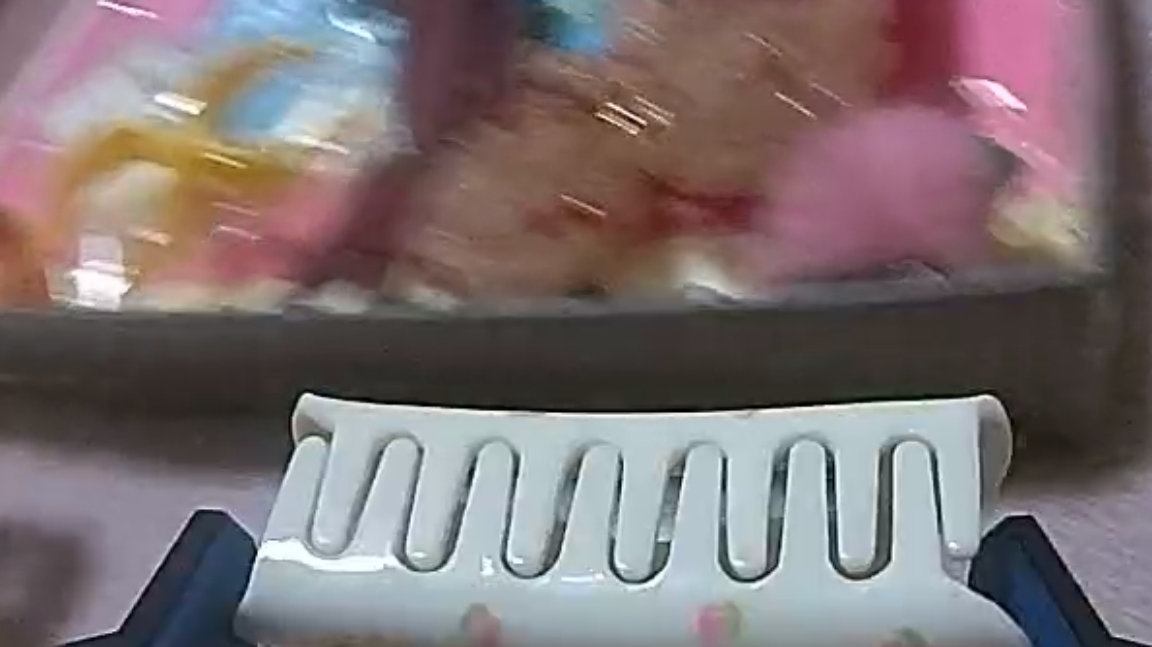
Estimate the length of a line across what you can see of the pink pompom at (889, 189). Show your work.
Actual size ≈ 3.6 cm
Opposite edges: (766, 199), (1005, 181)
Size in pixels = √((1005 - 766)² + (199 - 181)²) = 240 px
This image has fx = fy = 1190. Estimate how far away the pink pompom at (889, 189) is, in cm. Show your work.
Distance = focal length · actual size / size in pixels = 1190 · 3.6 / 240 = 17.9 cm
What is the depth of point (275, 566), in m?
0.107
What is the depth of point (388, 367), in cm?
18.1
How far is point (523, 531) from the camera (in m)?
0.106
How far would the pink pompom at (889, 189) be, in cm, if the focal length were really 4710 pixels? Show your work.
Distance = focal length · actual size / size in pixels = 4710 · 3.6 / 240 = 70.7 cm
